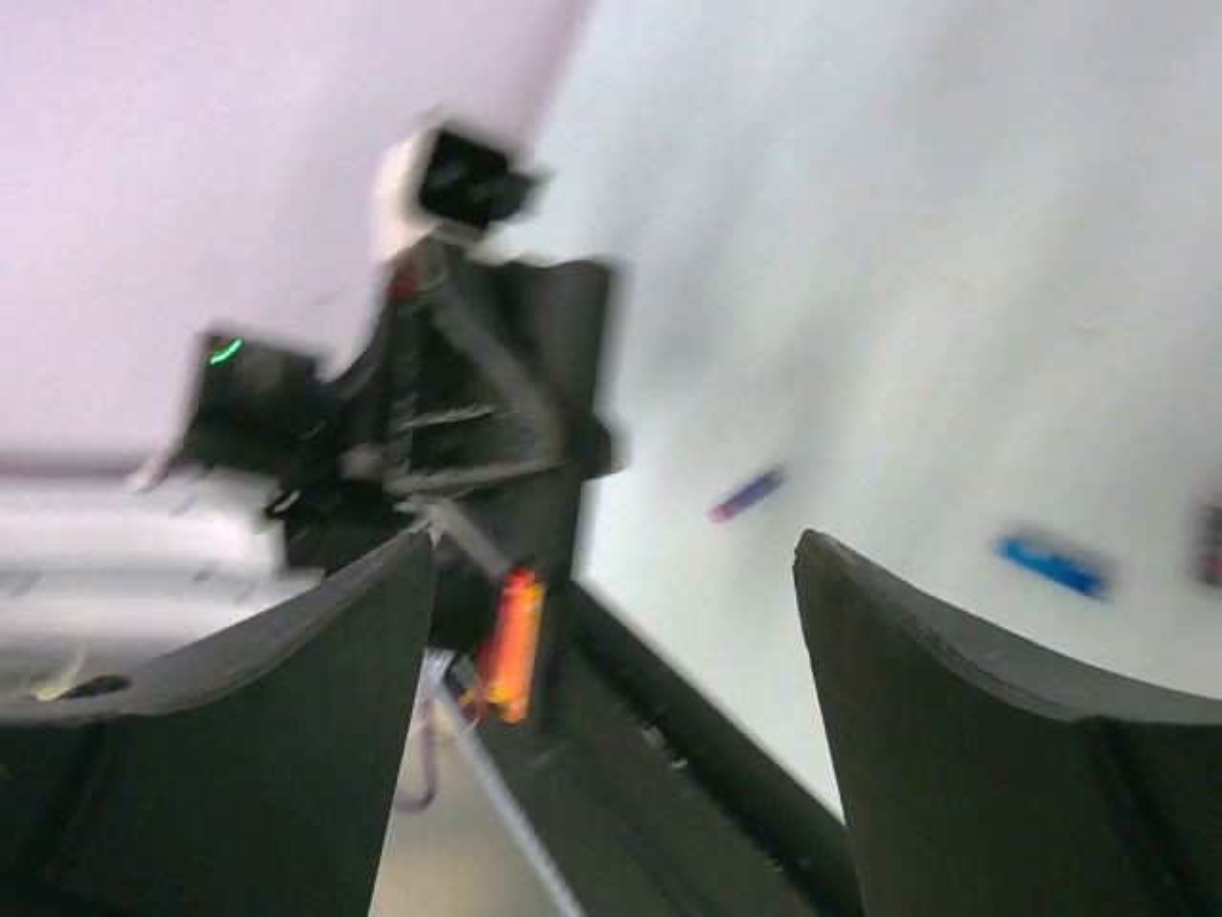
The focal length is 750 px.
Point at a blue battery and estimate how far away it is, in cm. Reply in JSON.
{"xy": [1054, 562], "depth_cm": 29.6}
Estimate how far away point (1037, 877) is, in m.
0.068
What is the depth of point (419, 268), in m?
0.274
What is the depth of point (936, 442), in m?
0.353
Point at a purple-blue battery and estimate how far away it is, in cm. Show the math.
Position in the image: (749, 495)
Edges: (712, 519), (782, 472)
Size in the image = sqrt((782 - 712)^2 + (519 - 472)^2) = 84 px
Actual size ≈ 4.9 cm
Distance from the camera = focal length * actual size / size in the image = 750 * 4.9 / 84 = 43.8 cm
